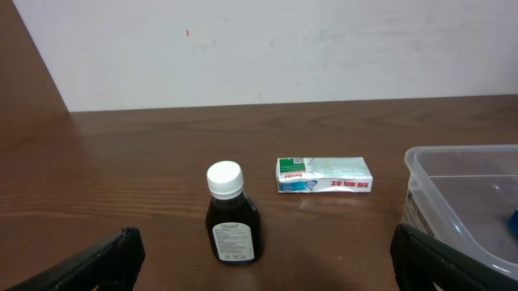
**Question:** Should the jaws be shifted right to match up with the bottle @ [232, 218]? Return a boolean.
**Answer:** false

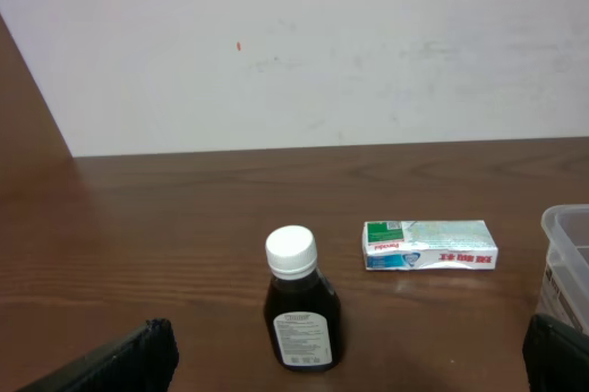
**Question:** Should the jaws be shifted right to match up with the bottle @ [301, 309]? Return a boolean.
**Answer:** false

